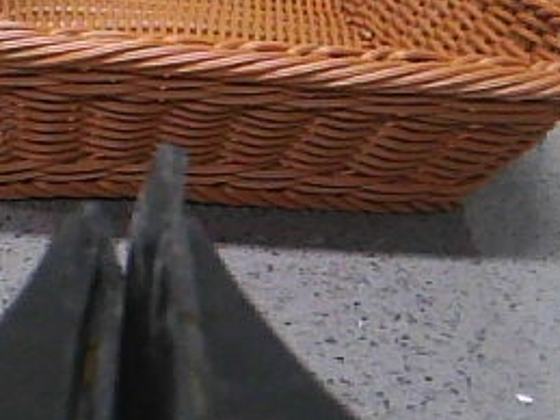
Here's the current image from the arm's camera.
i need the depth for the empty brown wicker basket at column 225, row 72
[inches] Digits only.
11.3
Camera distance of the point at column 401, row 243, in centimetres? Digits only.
34.9
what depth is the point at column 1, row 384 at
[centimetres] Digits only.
8.2
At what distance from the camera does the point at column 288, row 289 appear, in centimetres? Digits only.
31.5
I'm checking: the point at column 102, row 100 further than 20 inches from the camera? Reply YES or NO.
NO
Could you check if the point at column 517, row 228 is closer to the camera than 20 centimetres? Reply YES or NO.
NO
